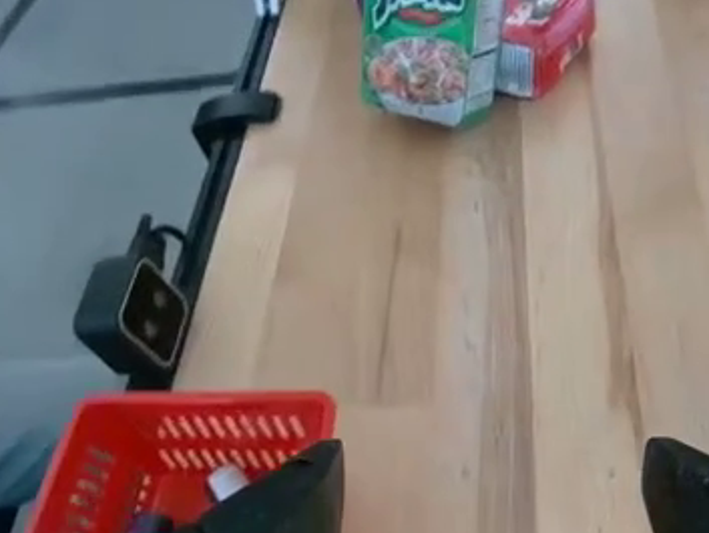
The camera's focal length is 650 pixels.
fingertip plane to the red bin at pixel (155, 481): 0.163m
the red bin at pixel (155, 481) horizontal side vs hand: Left
